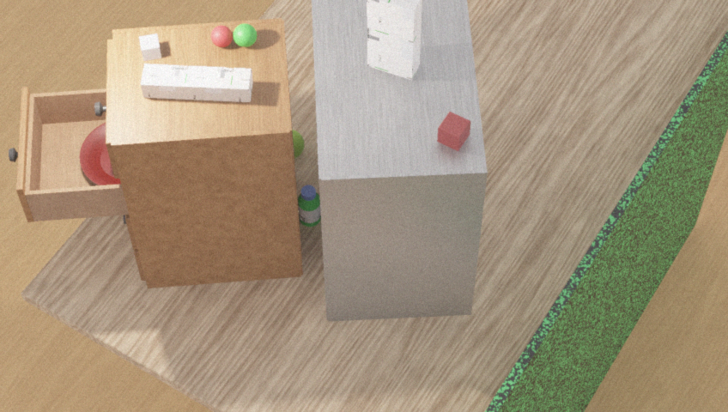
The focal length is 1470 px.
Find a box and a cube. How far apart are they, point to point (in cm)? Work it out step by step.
Box: pixel (197, 82), depth ≈ 260.1 cm
Cube: pixel (453, 130), depth ≈ 253.2 cm
Gap across the image ≈ 45.8 cm
Depth gap = 260.1 - 253.2 = 6.9 cm
Total distance = √(gap across the image² + depth gap²) = √(45.8² + 6.9²) = 46.3 cm
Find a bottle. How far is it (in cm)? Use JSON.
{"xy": [309, 206], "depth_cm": 300.8}
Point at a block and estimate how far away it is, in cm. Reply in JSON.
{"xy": [150, 47], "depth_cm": 265.3}
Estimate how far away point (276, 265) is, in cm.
295.7
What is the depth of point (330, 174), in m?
2.534
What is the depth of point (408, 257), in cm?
275.3
